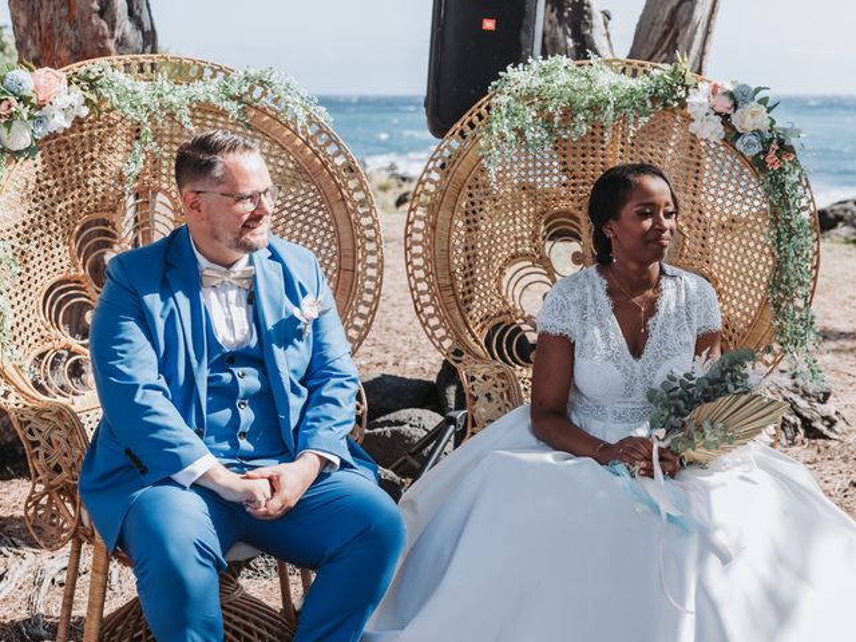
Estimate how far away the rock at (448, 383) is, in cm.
568.4
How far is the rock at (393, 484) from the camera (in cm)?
463.7
